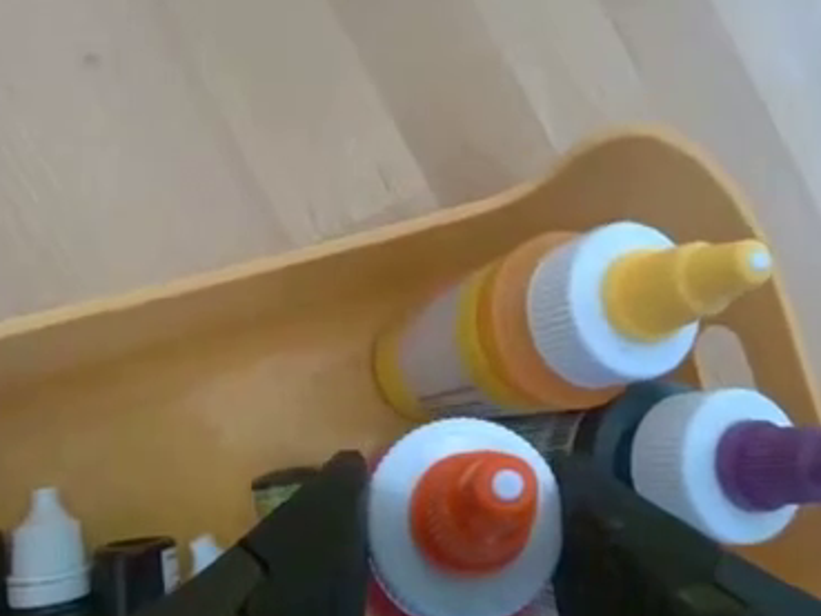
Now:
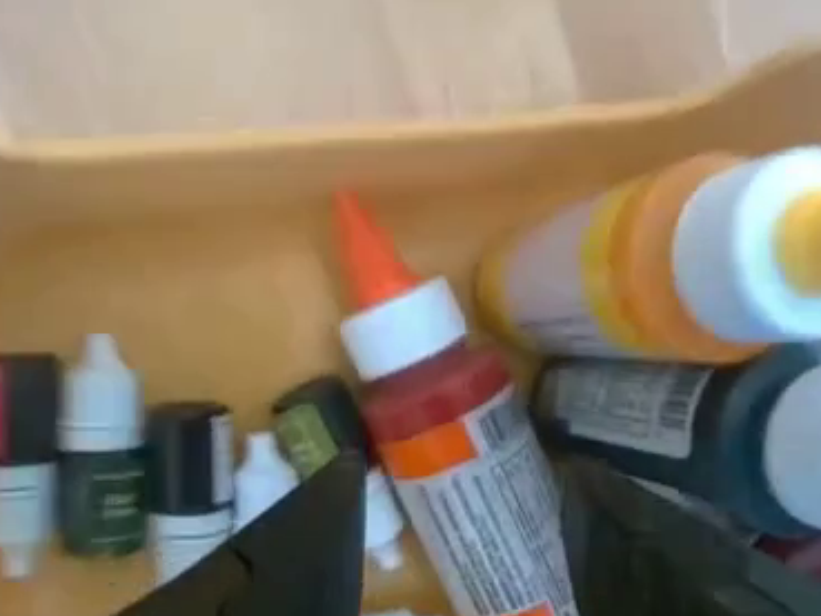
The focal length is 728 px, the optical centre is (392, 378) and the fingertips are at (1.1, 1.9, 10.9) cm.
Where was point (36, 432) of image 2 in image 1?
out of view
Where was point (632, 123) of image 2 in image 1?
[478, 218]
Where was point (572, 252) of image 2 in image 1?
[448, 335]
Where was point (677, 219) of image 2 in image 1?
[526, 295]
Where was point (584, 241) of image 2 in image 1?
[455, 325]
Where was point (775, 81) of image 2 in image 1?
[582, 168]
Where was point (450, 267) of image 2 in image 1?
[351, 365]
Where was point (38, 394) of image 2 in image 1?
out of view
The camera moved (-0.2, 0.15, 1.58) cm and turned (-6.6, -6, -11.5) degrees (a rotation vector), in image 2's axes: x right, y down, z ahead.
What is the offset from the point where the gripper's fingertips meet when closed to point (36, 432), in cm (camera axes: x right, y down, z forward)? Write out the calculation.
Same point in image 1: out of view, so can't triangulate
Estimated depth ≈ 14.8 cm
Right of the camera = (x - centre x) * depth / focal length = (36 - 392) * 14.8 / 728 = -7.2 cm
Down from the camera = (y - centre y) * depth / focal length = (432 - 378) * 14.8 / 728 = 1.1 cm
From the fingertips = (right, down, depth) - fingertips = (-7.2, 1.1, 14.8) - (1.1, 1.9, 10.9) = (-8.3, -0.8, 3.9) cm
Would closing now pinch that exact spot? no
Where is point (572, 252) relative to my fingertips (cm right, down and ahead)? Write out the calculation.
Same point in image 1: (448, 335)
Lens distortion: small
Without the rotation = (448, 335) rotated by (6.6, 6, 11.5) degrees = (543, 269)
Disparity in x = 543 - 572 = -29 px
Pixels from centre = 543 - 392 = 151 px
Depth = (focal length * move right - pixels from centre * move ahead) / disparity = (728 * (-0.2) - 151 * 1.58) / (-29) = (-145.6 - 238.58) / (-29) = -384.18 / (-29) = 13.2 cm
Right of the camera = (x - centre x) * depth / focal length = (572 - 392) * 13.2 / 728 = 3.3 cm
Down from the camera = (y - centre y) * depth / focal length = (252 - 378) * 13.2 / 728 = -2.3 cm
From the fingertips = (right, down, depth) - fingertips = (3.3, -2.3, 13.2) - (1.1, 1.9, 10.9) = (2.2, -4.2, 2.3) cm
Would closing now pinch that exact spot? no
